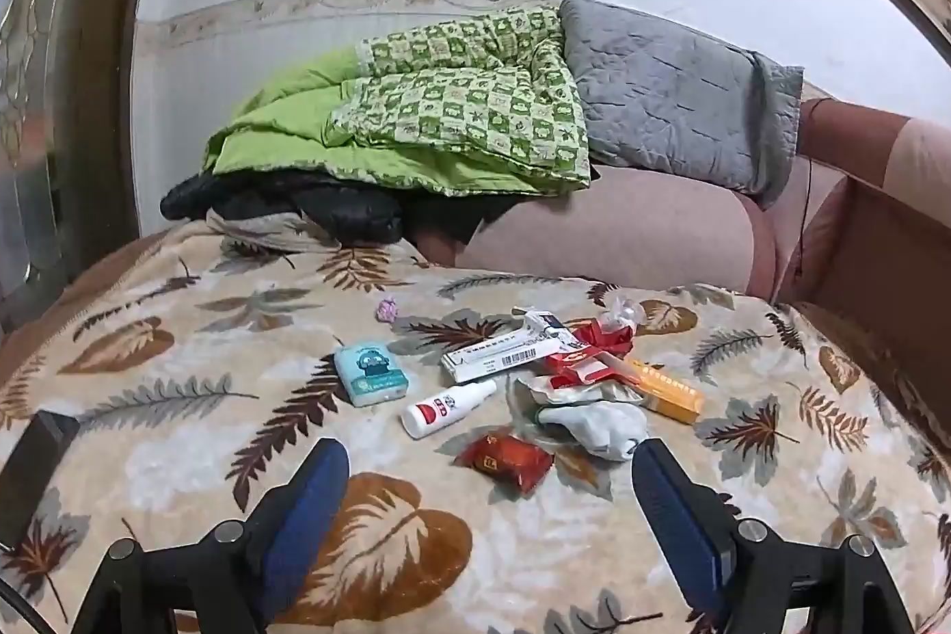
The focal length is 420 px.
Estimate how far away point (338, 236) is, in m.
0.633
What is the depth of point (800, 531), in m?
0.272
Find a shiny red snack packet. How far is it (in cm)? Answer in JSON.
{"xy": [514, 462], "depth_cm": 30.5}
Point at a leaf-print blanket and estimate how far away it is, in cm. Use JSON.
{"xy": [461, 620], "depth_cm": 20.9}
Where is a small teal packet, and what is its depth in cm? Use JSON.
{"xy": [370, 373], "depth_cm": 38.1}
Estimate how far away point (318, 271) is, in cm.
59.2
